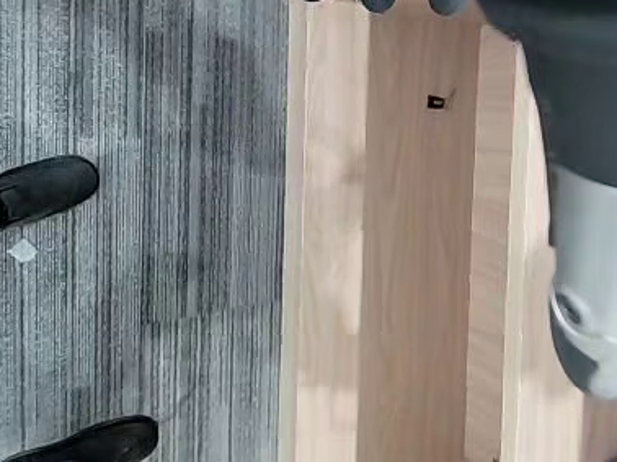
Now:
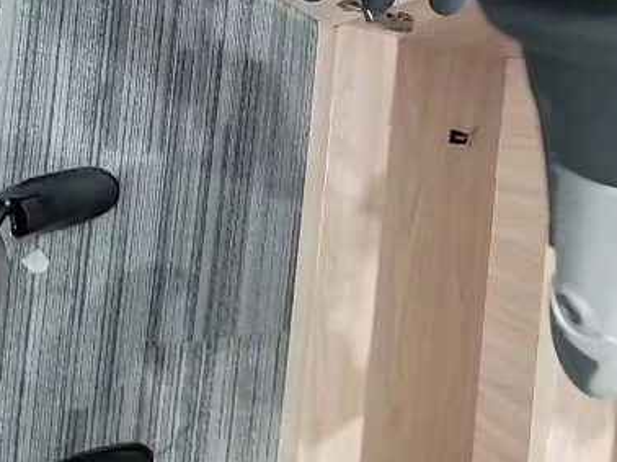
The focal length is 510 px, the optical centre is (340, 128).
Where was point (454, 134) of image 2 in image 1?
[431, 100]
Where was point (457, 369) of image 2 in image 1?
[446, 324]
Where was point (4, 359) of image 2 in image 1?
[1, 347]
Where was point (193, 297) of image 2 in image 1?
[183, 275]
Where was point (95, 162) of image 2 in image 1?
[72, 150]
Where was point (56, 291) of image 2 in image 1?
[46, 278]
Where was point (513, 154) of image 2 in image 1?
[489, 114]
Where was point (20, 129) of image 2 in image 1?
out of view
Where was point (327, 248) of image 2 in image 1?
[311, 219]
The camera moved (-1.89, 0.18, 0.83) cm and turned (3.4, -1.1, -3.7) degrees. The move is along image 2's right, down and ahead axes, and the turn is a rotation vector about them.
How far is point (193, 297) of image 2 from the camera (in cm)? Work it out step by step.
In image 1: (183, 275)
Lens distortion: small
Without the rotation = (183, 275) rotated by (-3.4, 1.1, 3.7) degrees = (181, 297)
Shift in x = 181 - 193 = -12 px
Pixels from centre = 181 - 340 = -159 px
Depth = (focal length * move right - pixels from centre * move ahead) / shift = (510 * (-1.89) - (-159) * 0.83) / (-12) = (-963.9 - (-131.97)) / (-12) = -831.93 / (-12) = 69.3 cm
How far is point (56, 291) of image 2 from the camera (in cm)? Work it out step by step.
In image 1: (46, 278)
Lens distortion: small
Without the rotation = (46, 278) rotated by (-3.4, 1.1, 3.7) degrees = (44, 290)
Shift in x = 44 - 56 = -12 px
Pixels from centre = 44 - 340 = -296 px
Depth = (focal length * move right - pixels from centre * move ahead) / shift = (510 * (-1.89) - (-296) * 0.83) / (-12) = (-963.9 - (-245.68)) / (-12) = -718.22 / (-12) = 59.9 cm
